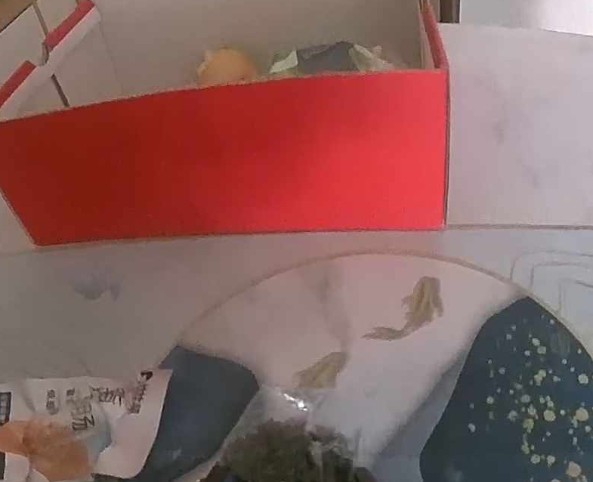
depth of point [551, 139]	0.38 m
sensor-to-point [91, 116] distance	0.29 m
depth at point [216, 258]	0.34 m
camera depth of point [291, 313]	0.30 m
